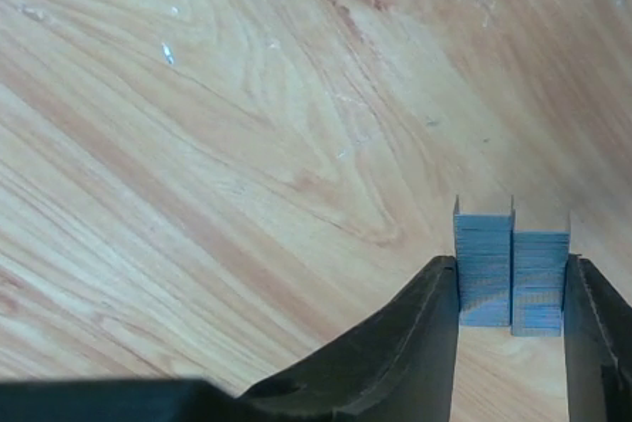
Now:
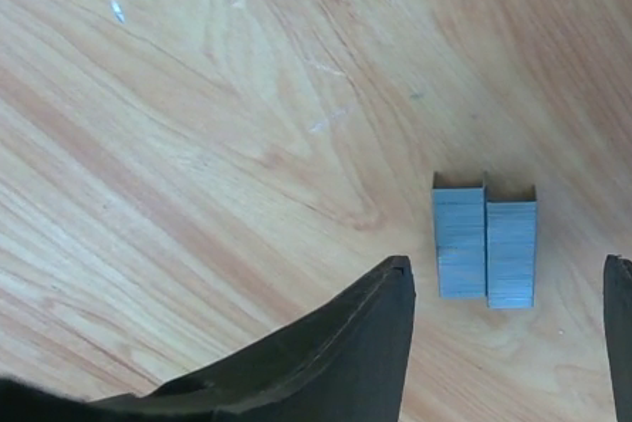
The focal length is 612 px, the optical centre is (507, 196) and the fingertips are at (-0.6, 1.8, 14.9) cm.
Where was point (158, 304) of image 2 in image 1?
[197, 318]
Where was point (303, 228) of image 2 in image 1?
[330, 245]
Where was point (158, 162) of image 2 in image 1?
[200, 187]
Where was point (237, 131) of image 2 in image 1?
[272, 158]
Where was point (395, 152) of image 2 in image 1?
[414, 175]
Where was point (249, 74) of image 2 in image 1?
[283, 107]
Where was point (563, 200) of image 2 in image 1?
[570, 216]
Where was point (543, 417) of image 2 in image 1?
[555, 421]
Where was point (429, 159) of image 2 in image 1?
[445, 181]
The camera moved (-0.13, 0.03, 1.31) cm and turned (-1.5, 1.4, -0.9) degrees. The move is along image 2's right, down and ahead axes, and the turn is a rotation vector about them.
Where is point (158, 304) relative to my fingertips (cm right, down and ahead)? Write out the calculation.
Same point in image 1: (197, 318)
Lens distortion: small
Corrected for the turn = (197, 318) rotated by (1.5, -1.4, 0.9) degrees = (178, 298)
Parallax in x = 178 - 158 = 20 px
Pixels from centre = 178 - 507 = -329 px
Depth = (focal length * move right - pixels from centre * move ahead) / parallax = (612 * (-0.13) - (-329) * 1.31) / 20 = (-79.56 - (-430.99)) / 20 = 351.43 / 20 = 17.6 cm
Right of the camera: about -10.2 cm
Down from the camera: about 3.1 cm
Offset = (right, down, depth) - fingertips = (-10.2, 3.1, 17.6) - (-0.6, 1.8, 14.9) = (-9.6, 1.3, 2.7) cm
Between the fingers? no
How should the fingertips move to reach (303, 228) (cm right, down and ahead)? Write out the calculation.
Same point in image 1: (330, 245)
Lens distortion: small, but the point shifts too little to triangulate reliably
Estimated depth: about 15.8 cm
Right of the camera = (x - centre x) * depth / focal length = (303 - 507) * 15.8 / 612 = -5.3 cm
Down from the camera = (y - centre y) * depth / focal length = (228 - 196) * 15.8 / 612 = 0.8 cm
Offset = (right, down, depth) - fingertips = (-5.3, 0.8, 15.8) - (-0.6, 1.8, 14.9) = (-4.7, -1.0, 0.9) cm
Between the fingers? maybe
